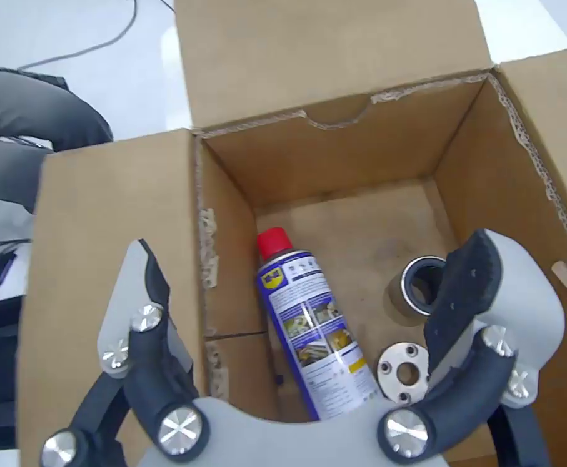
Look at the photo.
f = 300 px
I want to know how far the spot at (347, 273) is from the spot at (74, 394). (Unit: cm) approximately 25 centimetres
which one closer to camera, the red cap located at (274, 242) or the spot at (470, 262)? the spot at (470, 262)
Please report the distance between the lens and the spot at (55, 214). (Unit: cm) approximately 22 centimetres
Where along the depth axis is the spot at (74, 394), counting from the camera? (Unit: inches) approximately 7 inches
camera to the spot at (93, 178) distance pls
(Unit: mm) approximately 229 millimetres
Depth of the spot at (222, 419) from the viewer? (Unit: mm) approximately 60 millimetres
